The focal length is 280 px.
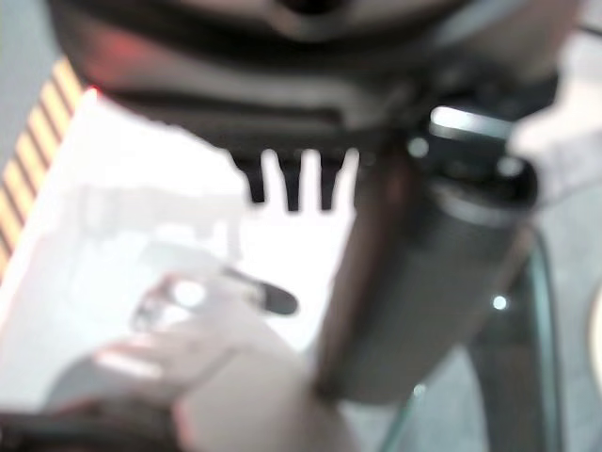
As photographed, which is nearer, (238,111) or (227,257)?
(238,111)

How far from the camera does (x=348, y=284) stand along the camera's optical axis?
8.4cm

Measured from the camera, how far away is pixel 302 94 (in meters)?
0.049

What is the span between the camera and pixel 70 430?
94mm

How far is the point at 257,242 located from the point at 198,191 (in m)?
0.152

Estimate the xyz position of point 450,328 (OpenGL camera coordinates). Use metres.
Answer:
(0.035, -0.024, -0.074)

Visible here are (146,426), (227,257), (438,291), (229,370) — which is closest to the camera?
(438,291)

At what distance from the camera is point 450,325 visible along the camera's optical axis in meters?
0.073

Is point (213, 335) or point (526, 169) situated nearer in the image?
point (526, 169)

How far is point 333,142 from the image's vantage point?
69 mm

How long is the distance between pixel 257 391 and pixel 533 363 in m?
0.257

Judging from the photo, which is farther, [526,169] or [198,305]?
[198,305]

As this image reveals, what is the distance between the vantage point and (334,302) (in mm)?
95

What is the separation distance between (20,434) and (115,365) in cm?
7.4

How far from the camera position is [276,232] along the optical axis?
0.571 m

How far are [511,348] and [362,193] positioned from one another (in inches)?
11.41

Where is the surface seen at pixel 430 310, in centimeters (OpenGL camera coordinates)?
(2.9, -1.8, -7.1)

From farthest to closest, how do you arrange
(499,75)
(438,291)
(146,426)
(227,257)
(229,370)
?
(227,257), (229,370), (146,426), (438,291), (499,75)

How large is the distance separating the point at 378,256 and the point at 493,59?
0.138 ft

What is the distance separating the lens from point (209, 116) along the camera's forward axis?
5.7 centimetres

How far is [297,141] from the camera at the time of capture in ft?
0.229

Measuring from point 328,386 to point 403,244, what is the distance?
8.8cm

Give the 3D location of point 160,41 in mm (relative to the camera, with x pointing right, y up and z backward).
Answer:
(-22, 28, -41)
